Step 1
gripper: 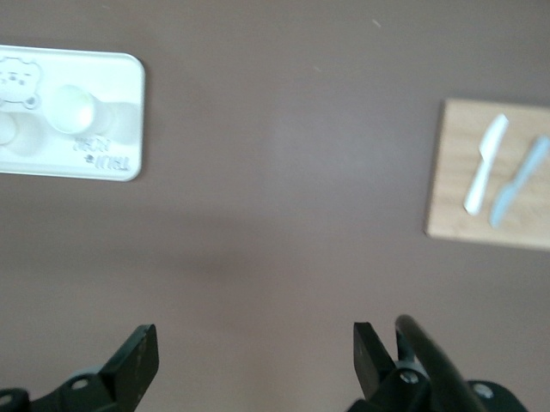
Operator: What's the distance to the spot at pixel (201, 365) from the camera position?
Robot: Estimated at 62.6 centimetres.
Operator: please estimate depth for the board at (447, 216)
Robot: Roughly 58.5 centimetres.
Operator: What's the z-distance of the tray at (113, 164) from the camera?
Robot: It's about 59.4 centimetres away.
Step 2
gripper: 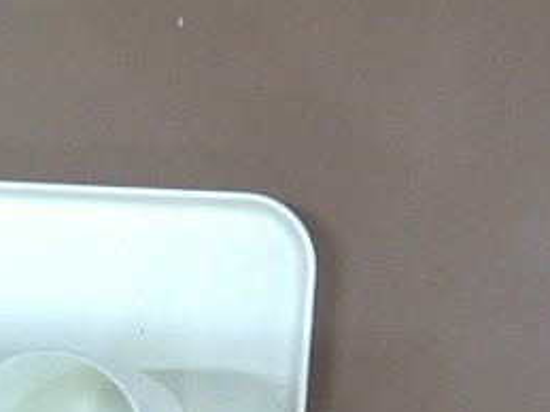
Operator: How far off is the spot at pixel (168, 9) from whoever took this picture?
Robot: Its depth is about 40.8 centimetres.
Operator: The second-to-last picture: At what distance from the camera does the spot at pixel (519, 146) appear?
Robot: The depth is 56.9 centimetres.
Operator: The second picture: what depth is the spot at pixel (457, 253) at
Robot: About 36.2 centimetres.
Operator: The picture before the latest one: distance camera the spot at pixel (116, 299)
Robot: Its depth is about 61.7 centimetres.
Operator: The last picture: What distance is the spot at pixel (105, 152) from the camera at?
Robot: I'd say 40.2 centimetres.
